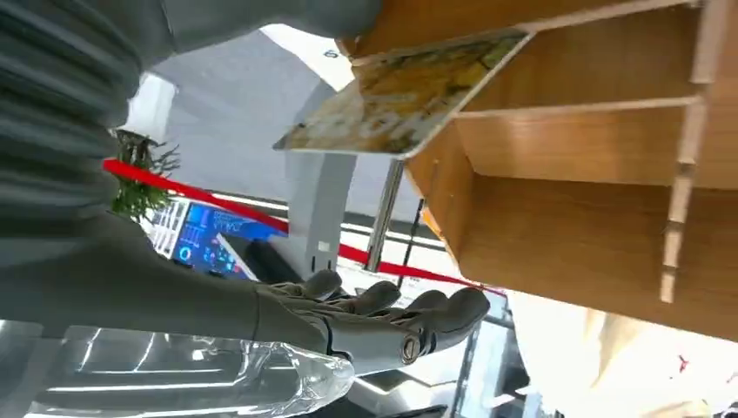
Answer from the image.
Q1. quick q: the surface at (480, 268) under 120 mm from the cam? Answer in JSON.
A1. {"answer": false}

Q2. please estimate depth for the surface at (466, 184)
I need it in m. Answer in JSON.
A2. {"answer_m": 0.222}

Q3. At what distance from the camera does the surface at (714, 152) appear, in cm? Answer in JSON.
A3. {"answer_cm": 15.0}

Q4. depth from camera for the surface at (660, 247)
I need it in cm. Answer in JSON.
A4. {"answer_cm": 17.0}

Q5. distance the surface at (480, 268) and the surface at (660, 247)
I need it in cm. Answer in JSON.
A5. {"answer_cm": 8.2}

